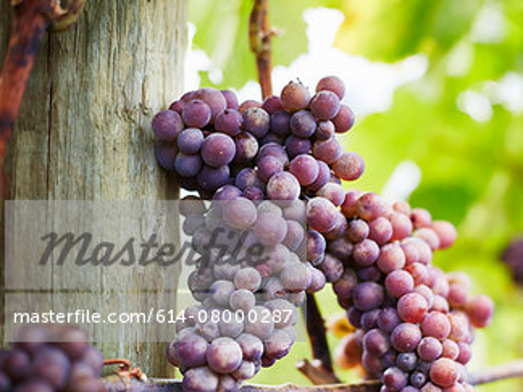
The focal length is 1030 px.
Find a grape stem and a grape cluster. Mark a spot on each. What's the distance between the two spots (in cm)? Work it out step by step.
Grape stem: at (370, 386), depth ~ 48.6 cm
Grape cluster: at (260, 142), depth ~ 45.0 cm
Difference in the image plane ~ 12.1 cm
Depth difference = 48.6 - 45.0 = 3.6 cm
Straight-line distance = sqrt(difference in the image plane**2 + depth difference**2) = sqrt(12.1**2 + 3.6**2) = 12.6 cm
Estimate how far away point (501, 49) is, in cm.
95.5
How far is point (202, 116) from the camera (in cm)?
43.6
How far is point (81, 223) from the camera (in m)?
0.424
